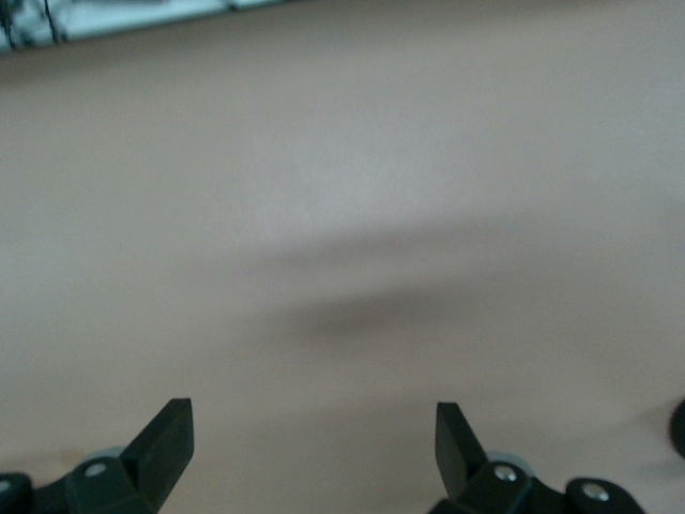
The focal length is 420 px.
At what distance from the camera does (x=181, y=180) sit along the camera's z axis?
0.447m

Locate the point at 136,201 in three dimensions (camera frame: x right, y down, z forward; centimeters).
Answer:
(-22.8, -6.2, 45.0)

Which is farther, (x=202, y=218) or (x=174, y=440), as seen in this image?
(x=202, y=218)

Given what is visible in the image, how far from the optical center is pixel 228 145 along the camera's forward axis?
0.442m

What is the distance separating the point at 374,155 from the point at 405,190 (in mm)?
49

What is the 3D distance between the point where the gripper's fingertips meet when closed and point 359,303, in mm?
297

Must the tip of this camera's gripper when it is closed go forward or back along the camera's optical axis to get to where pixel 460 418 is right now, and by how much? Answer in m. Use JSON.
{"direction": "back", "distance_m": 0.030}

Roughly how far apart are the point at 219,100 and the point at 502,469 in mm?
434

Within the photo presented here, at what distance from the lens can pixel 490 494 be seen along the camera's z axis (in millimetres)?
97

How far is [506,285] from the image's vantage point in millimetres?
456

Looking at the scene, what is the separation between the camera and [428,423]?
475 millimetres

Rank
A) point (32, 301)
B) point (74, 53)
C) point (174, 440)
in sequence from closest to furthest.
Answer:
point (174, 440), point (74, 53), point (32, 301)

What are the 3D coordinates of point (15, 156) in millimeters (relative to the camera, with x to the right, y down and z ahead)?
(-358, -111, 446)

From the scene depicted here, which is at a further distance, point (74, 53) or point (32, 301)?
point (32, 301)

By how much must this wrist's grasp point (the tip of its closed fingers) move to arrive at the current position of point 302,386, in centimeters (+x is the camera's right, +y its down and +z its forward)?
(-3.8, 8.5, 30.8)

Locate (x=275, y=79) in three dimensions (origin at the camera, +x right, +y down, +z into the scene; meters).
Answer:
(-0.073, -0.188, 0.433)

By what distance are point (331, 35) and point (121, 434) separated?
505 millimetres

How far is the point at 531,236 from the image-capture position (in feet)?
1.476

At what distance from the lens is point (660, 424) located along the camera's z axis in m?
0.472

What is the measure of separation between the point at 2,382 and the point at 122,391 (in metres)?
0.139

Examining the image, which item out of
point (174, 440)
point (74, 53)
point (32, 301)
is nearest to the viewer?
point (174, 440)

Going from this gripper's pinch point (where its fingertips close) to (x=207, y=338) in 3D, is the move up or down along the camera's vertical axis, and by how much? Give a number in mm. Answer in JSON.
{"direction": "down", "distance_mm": 31}

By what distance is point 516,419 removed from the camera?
0.473m

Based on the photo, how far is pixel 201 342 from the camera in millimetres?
467

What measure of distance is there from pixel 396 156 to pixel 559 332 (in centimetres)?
26.7

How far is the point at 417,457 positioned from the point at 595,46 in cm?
48.8
